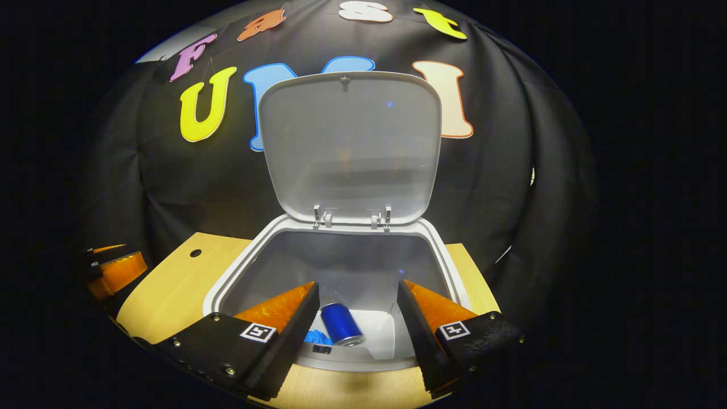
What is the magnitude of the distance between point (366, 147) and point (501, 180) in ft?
1.87

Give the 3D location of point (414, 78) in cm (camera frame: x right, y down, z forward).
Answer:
(5.3, -14.4, 12.8)

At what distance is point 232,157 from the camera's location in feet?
1.35

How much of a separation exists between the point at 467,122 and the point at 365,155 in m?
0.45

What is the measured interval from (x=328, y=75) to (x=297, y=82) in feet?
0.11

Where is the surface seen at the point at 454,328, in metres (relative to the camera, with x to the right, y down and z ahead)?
(0.047, 0.068, 0.062)

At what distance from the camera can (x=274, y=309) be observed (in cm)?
9.2

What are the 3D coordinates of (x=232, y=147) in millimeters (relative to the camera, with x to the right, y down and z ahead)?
(-374, -202, 399)

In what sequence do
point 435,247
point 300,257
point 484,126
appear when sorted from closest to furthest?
point 435,247
point 300,257
point 484,126

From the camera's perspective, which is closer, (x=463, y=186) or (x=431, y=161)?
(x=431, y=161)

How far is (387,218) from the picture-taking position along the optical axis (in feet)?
0.77

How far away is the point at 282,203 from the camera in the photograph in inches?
9.59

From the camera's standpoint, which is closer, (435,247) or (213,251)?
(435,247)

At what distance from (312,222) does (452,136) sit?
466mm

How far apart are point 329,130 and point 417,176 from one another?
0.380 ft

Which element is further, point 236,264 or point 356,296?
point 356,296

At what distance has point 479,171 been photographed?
0.49 metres

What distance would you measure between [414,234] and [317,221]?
134 millimetres

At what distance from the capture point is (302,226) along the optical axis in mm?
248

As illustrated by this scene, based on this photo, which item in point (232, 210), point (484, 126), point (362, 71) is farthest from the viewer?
point (232, 210)

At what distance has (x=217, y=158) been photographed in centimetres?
40.6

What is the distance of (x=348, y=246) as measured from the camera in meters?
0.26

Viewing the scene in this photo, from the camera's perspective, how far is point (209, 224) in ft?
1.68
